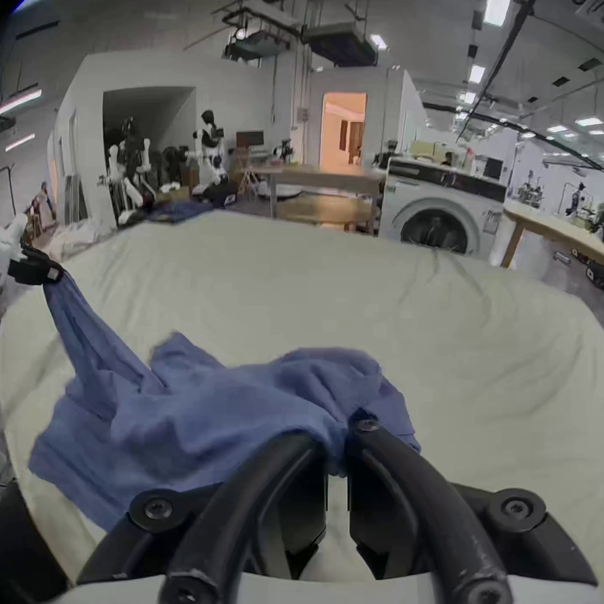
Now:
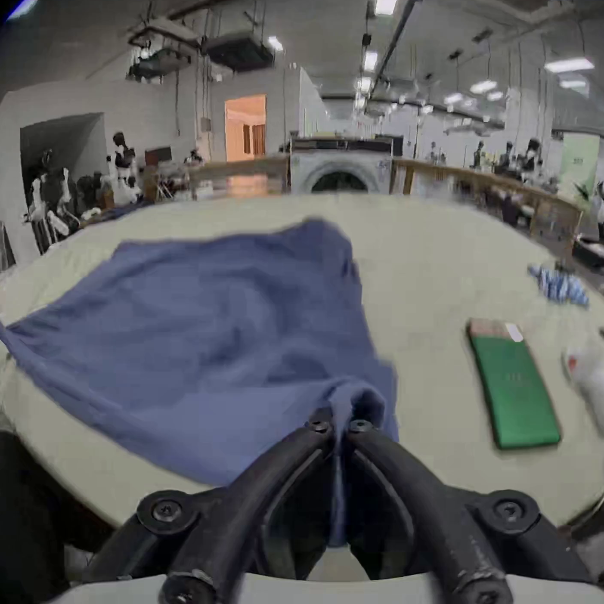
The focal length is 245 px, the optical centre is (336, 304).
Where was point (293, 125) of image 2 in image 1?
[392, 131]
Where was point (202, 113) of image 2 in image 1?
[299, 103]
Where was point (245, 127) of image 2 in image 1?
[343, 122]
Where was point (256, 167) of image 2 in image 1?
[347, 183]
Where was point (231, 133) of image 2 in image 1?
[327, 127]
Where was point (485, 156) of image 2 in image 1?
[584, 200]
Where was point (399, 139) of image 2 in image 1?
[497, 163]
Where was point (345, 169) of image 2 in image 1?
[445, 209]
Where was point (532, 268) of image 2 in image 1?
out of view
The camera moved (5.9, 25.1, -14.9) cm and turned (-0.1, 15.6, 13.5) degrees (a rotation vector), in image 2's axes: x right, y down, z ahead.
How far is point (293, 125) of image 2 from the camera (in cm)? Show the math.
In image 1: (392, 131)
Lens distortion: too large to triangulate
Depth by eye ≈ 489.6 cm
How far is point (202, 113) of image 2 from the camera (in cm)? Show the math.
In image 1: (299, 103)
Lens distortion: too large to triangulate
Depth by eye ≈ 415.8 cm
